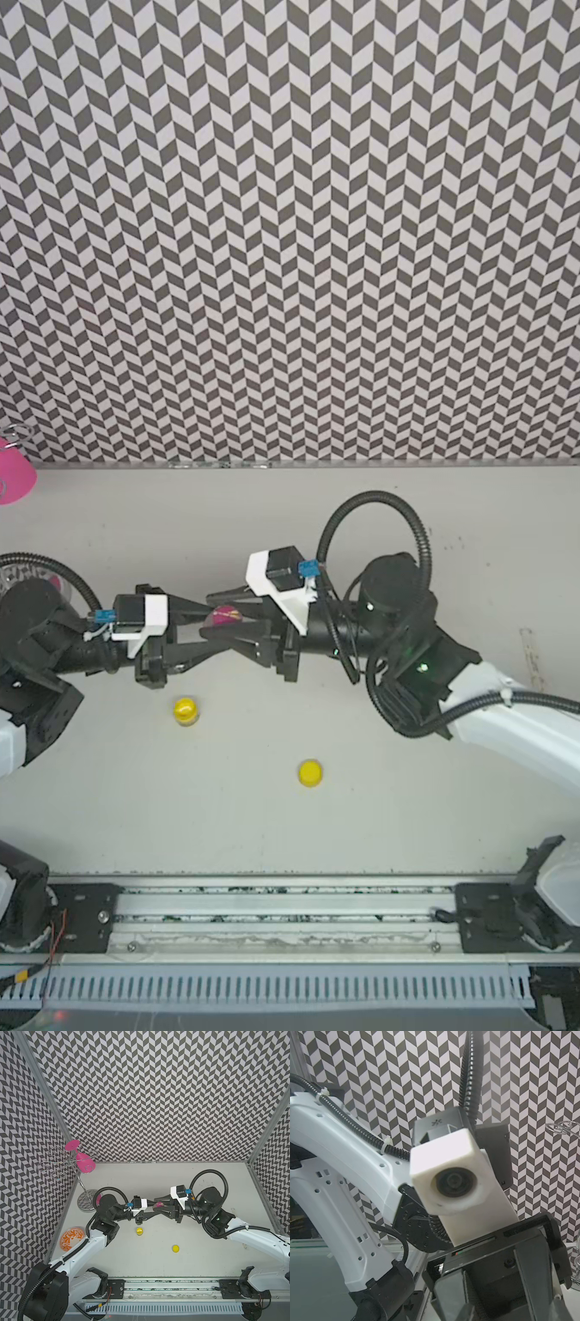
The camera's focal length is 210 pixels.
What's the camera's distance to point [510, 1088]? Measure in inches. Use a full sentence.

The distance from the camera to point [510, 1088] is 21.3 in.

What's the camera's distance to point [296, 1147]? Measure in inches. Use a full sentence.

The distance from the camera to point [296, 1147] is 13.6 in.

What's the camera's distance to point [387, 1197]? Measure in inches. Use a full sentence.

The distance from the camera to point [387, 1197] is 10.8 in.

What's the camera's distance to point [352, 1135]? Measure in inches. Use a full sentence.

The distance from the camera to point [352, 1135] is 11.7 in.

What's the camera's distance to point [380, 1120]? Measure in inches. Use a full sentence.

The distance from the camera to point [380, 1120] is 25.4 in.

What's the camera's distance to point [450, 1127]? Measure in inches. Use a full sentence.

The distance from the camera to point [450, 1127] is 4.3 in.

